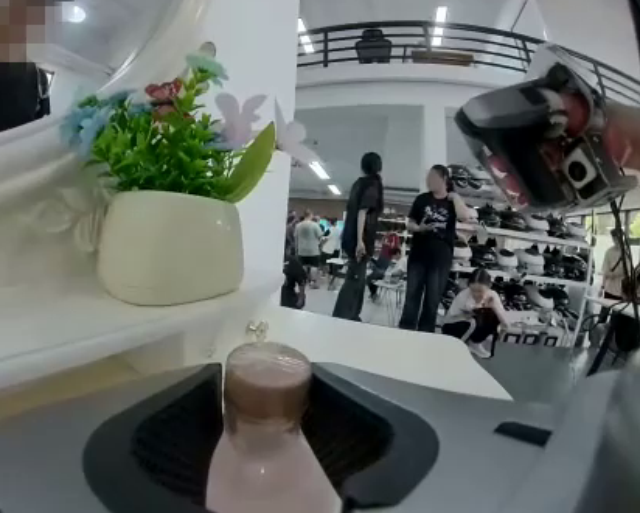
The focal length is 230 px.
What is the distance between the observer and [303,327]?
0.38 m

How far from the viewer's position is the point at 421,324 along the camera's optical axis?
2074 millimetres

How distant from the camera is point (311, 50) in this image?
104.99 inches

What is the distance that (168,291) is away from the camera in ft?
0.46

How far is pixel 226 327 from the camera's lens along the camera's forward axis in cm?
20.2

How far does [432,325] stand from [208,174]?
2.30 m

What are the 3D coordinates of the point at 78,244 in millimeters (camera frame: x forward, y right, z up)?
(137, -207, 9)

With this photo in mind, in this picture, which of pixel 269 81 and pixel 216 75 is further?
pixel 269 81

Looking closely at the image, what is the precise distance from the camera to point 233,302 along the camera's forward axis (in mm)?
187

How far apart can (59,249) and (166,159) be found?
12.6 cm

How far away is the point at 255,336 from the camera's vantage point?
0.827 feet

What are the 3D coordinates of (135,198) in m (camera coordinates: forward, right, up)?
(0.125, -0.123, 0.040)

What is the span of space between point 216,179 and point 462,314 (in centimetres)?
218.3

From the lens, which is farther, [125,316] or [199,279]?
[199,279]

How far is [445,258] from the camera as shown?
1.94 m

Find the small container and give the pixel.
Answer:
(271, 474)

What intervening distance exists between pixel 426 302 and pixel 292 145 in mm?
2138

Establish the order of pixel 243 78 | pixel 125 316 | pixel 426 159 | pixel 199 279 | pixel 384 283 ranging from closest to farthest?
pixel 125 316 < pixel 199 279 < pixel 243 78 < pixel 426 159 < pixel 384 283
